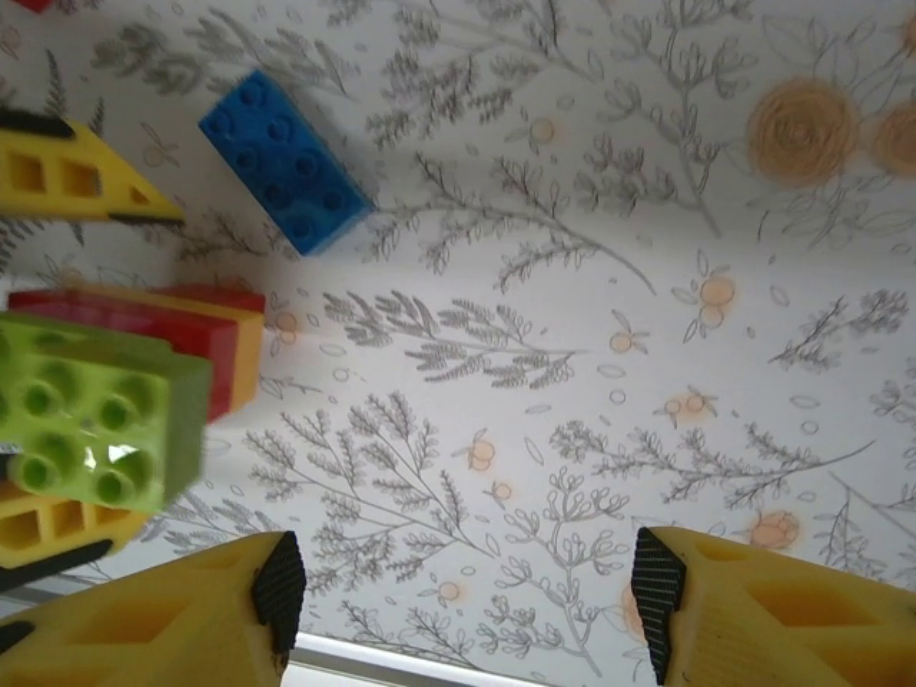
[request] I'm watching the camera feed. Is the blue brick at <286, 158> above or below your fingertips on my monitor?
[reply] Above.
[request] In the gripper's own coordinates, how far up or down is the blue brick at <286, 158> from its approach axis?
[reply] 4.6 centimetres up.
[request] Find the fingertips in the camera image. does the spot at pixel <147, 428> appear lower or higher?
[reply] Higher.
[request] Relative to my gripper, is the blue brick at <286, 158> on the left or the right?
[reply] Left.
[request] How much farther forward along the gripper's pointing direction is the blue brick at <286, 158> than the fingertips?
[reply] Roughly 14.8 centimetres.
